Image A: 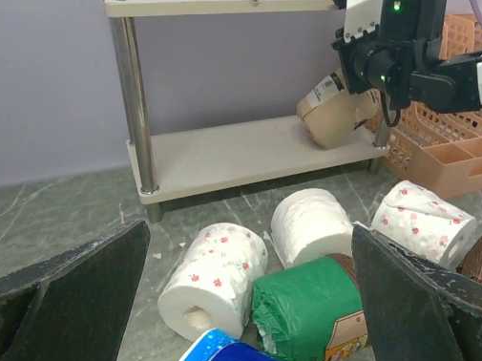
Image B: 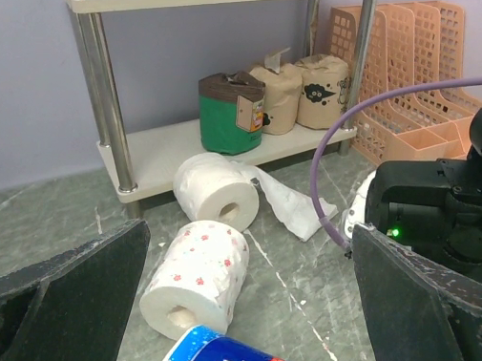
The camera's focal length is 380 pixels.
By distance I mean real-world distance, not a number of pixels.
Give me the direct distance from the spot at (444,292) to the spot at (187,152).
650 mm

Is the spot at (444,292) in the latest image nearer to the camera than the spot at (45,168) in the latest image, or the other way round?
The spot at (444,292) in the latest image

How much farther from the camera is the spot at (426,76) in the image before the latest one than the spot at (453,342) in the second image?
349 mm

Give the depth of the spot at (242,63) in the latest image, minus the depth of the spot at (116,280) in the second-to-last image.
695 mm

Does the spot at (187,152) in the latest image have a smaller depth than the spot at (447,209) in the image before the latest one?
Nope

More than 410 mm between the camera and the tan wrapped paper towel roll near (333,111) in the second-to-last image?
Yep

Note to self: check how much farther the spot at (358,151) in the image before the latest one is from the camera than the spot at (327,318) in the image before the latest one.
348 mm

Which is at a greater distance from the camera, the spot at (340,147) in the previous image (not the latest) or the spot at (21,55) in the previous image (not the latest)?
The spot at (340,147) in the previous image (not the latest)

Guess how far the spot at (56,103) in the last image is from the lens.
704 mm

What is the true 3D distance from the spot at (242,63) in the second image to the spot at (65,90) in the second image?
357 mm

